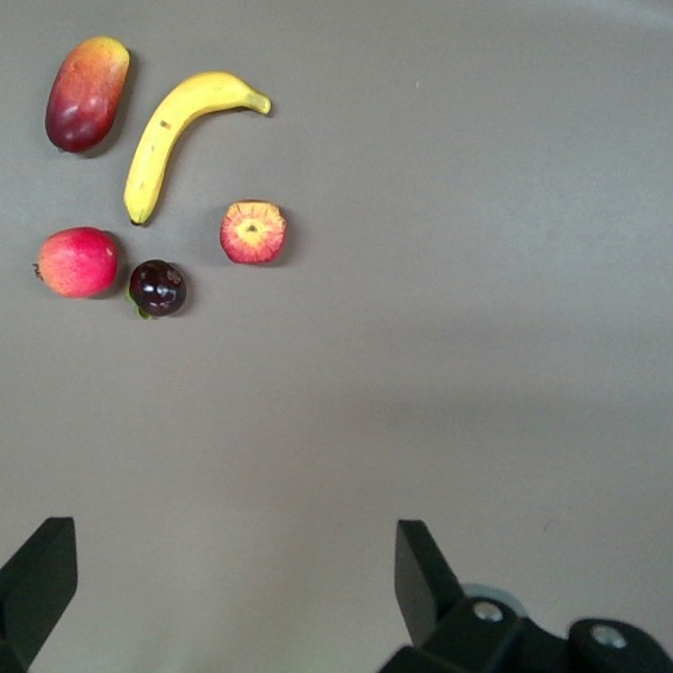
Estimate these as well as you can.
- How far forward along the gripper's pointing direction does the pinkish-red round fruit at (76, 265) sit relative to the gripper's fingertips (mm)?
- 391 mm
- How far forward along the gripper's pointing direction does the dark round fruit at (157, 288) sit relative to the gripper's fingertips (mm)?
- 407 mm
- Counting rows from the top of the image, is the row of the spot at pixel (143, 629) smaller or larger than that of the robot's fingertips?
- larger
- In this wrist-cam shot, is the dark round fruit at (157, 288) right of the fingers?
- no
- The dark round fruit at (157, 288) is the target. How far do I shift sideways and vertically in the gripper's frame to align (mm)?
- left: 106 mm, up: 83 mm
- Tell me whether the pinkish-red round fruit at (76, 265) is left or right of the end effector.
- left
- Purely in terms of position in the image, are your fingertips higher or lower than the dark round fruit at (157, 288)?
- lower
